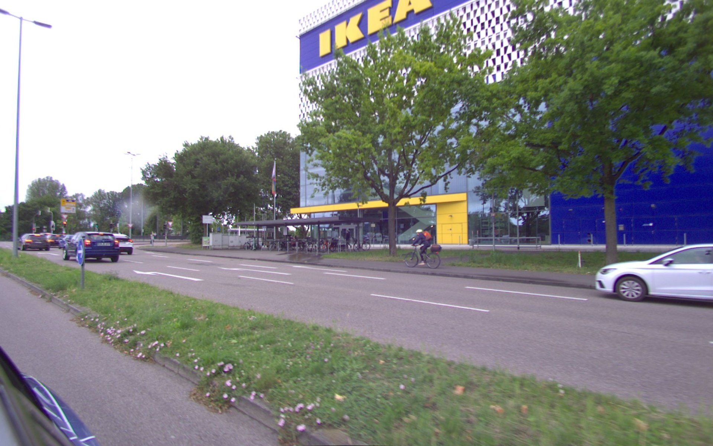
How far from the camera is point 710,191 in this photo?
2562 cm

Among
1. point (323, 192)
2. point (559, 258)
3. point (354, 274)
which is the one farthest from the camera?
point (323, 192)

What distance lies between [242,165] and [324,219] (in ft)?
48.7

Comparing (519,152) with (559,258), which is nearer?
(519,152)

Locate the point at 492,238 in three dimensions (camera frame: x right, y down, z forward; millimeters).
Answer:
(11255, 1318, 29453)

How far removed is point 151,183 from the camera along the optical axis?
130ft

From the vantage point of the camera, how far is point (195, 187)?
36.0 m

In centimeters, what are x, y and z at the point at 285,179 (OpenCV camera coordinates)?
(-1160, -731, 6555)

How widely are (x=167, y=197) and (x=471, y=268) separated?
102ft

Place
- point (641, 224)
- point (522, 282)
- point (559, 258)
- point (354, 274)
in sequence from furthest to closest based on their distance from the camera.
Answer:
point (641, 224)
point (559, 258)
point (354, 274)
point (522, 282)

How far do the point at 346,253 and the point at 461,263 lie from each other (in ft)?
40.6

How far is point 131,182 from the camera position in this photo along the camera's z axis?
59.6 m

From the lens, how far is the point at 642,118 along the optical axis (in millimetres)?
13043

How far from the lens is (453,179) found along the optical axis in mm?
24956

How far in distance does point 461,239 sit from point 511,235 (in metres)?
4.82

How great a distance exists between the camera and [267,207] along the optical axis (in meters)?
67.3

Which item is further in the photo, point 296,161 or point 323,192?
point 296,161

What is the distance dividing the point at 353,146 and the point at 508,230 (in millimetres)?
21514

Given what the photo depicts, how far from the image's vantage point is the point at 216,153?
37782 millimetres

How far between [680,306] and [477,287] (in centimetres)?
462

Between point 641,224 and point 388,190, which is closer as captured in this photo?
point 388,190

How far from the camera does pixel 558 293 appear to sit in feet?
33.0

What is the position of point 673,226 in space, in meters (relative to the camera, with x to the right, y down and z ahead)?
(23.34, 0.30, 26.84)
